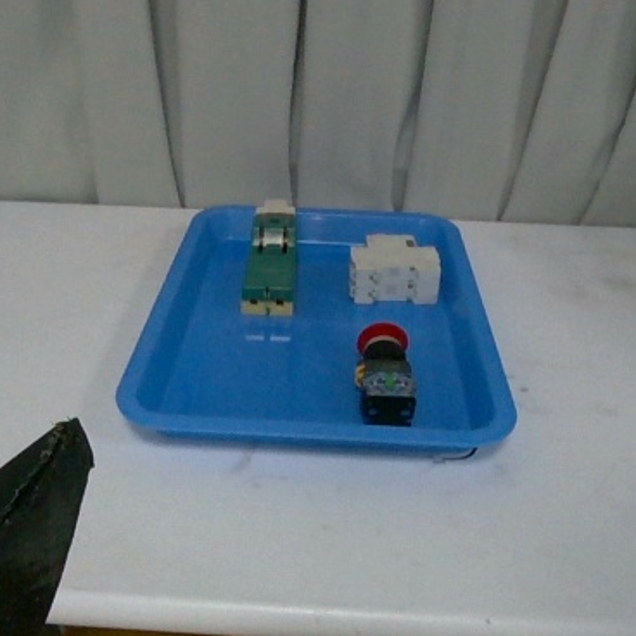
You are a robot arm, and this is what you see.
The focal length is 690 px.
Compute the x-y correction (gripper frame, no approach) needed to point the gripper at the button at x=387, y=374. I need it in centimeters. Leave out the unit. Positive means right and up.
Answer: [+5.6, -21.8]
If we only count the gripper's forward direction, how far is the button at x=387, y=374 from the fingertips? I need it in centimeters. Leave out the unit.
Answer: 29.9
